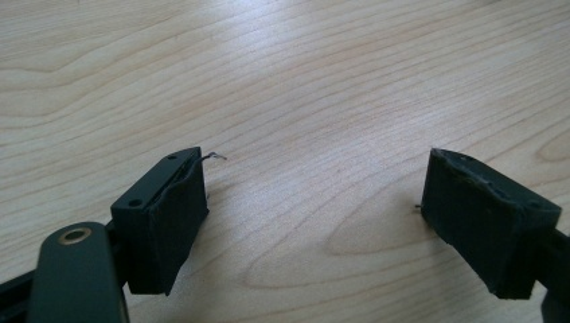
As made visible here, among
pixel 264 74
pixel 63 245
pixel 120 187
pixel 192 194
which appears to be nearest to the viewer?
pixel 63 245

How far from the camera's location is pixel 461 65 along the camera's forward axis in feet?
0.435

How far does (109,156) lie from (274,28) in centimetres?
9.5

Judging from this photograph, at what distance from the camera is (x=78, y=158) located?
11.3 cm

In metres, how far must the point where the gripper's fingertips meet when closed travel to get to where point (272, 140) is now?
0.022

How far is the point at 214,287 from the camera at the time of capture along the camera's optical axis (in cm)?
9.3

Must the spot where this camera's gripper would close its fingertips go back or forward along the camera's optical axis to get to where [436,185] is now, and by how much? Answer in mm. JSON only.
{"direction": "back", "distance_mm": 30}

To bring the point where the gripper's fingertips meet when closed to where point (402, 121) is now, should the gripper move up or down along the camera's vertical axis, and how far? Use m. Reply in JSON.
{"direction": "up", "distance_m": 0.024}

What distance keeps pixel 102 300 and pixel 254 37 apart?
12.7cm

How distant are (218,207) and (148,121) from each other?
1.94 inches

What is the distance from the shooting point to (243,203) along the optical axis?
10.5cm

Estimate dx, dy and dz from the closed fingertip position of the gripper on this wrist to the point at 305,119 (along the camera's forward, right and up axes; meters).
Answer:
(0.007, -0.001, 0.025)

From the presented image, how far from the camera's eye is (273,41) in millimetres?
140

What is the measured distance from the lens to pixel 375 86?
12.7 centimetres

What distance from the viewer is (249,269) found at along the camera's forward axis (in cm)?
9.5

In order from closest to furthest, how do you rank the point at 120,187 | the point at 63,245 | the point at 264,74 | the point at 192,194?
the point at 63,245
the point at 192,194
the point at 120,187
the point at 264,74

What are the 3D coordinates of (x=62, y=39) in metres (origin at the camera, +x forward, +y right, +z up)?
(0.141, -0.109, 0.060)

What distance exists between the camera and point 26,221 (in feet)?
0.336

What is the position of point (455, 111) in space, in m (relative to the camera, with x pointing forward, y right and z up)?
(0.121, 0.071, 0.021)

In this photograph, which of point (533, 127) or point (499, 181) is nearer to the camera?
point (499, 181)

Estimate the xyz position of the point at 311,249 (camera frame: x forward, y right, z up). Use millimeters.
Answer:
(98, 9, -29)

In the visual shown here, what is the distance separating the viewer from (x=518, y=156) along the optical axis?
11.2cm

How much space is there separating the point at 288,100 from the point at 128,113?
0.222 ft

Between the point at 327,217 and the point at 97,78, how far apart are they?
118 millimetres

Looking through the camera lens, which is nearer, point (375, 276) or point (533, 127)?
point (375, 276)

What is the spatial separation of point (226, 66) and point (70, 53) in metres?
0.076

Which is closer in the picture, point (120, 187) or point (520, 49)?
point (120, 187)
